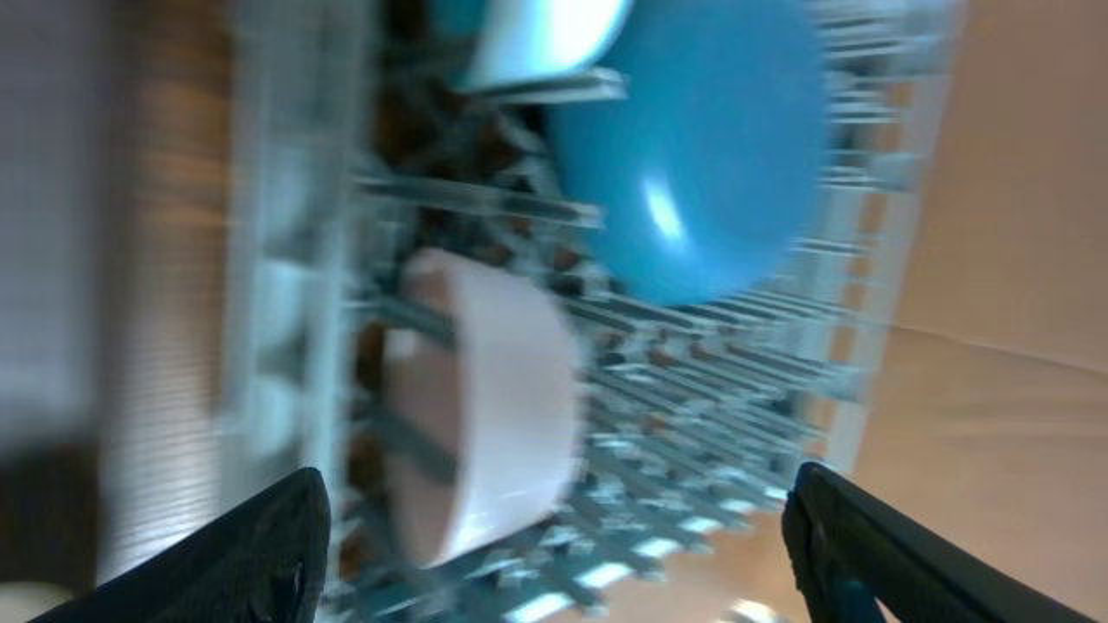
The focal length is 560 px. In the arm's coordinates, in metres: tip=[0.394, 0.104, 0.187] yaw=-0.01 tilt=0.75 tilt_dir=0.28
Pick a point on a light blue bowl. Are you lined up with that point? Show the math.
Light blue bowl: pixel (695, 156)
Where the gripper would land, going straight down: (314, 359)
Offset right in the image ≈ 0.168 m
Offset up in the image ≈ 0.066 m
Image right, in the arm's axes = (cos(yaw), sin(yaw)) = (cos(-0.01), sin(-0.01)) = (1.000, -0.010)
Image up, in the arm's axes = (-sin(yaw), cos(yaw)) = (0.010, 1.000)
Move = offset right × image right + offset up × image up = 0.168 × (1.000, -0.010) + 0.066 × (0.010, 1.000) = (0.169, 0.064) m
Goal = tip + move = (0.394, 0.104) + (0.169, 0.064) = (0.563, 0.168) m
Length of the move = √(0.169² + 0.064²) = 0.181 m
Lined up (within 0.02 m)? 0.181 ≥ 0.02, so no
